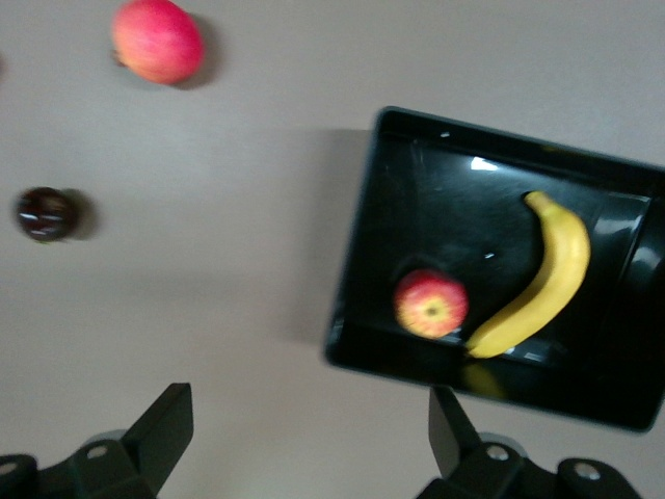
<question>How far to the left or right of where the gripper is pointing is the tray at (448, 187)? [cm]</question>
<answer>Around 13.3cm to the right.</answer>
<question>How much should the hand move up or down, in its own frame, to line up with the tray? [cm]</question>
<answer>Around 11.0cm up, I think.</answer>
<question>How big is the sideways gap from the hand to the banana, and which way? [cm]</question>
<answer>It comes to 23.3cm to the right.</answer>
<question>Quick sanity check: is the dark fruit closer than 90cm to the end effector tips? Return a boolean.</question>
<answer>true</answer>
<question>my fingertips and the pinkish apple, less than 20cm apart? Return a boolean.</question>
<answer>false</answer>
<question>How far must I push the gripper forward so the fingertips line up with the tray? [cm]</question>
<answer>28.9cm ahead.</answer>
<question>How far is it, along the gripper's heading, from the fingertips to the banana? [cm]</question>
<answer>25.5cm forward.</answer>
